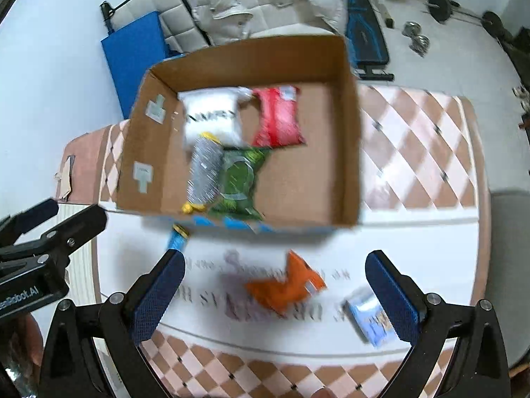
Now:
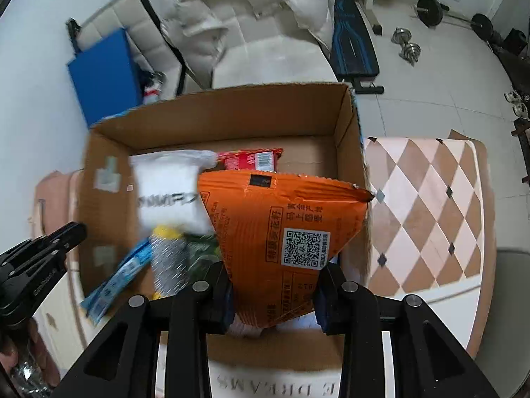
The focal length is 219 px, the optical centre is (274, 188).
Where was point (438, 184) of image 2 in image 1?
[427, 123]
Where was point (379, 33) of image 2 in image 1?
[391, 26]
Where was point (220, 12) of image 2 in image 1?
[245, 0]
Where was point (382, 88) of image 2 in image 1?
[392, 75]
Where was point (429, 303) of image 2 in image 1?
[428, 223]
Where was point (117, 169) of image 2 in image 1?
[163, 106]
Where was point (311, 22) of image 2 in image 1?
[325, 11]
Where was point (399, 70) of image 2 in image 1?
[409, 60]
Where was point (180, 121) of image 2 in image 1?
[225, 64]
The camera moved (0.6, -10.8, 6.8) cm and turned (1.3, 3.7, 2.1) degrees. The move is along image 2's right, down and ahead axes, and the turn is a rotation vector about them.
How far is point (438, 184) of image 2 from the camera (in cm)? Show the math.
Match in image 1: (427, 123)
Lens distortion: too large to triangulate
Estimated depth ≈ 24.2 cm
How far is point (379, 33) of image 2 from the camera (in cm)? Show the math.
Match in image 1: (391, 26)
Lens distortion: too large to triangulate
Estimated depth ≈ 106.0 cm
